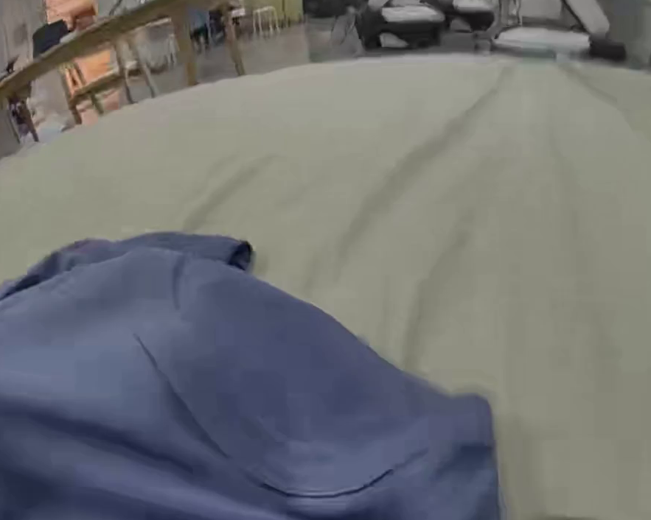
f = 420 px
Prompt: Tell me by how much pixel (453,15) is farther from the camera than pixel (402,202). Use cm.
Response: about 347.0 centimeters

Prompt: Pixel (562,401): less than 9 centimeters from camera? True or false?
Response: false

Prompt: Distance between pixel (555,67) and pixel (477,188) please
Use cm.
Response: about 47.4 centimeters

Prompt: Distance of pixel (555,67) from the lens in cm?
Response: about 55.9 centimeters

Prompt: So how far away from us is pixel (477,188) in this picture in cm?
Response: about 25.7 centimeters

Prompt: Looking at this photo, what's the depth of pixel (548,112) in cm?
Response: about 37.0 centimeters

Prompt: how far away is pixel (360,322) from the camera in this shot
Use cm.
Response: about 18.1 centimeters

